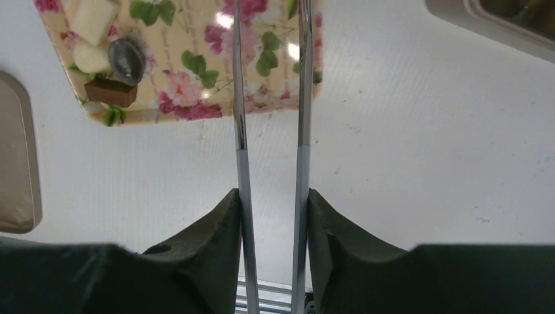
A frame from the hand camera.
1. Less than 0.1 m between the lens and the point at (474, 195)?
no
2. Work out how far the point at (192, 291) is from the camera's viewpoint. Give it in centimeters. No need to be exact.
Somewhere near 6 cm.
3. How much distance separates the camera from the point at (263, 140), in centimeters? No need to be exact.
It's roughly 28 cm from the lens.
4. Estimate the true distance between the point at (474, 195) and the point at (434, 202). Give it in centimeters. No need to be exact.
About 4 cm, straight-line.
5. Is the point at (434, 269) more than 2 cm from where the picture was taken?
yes
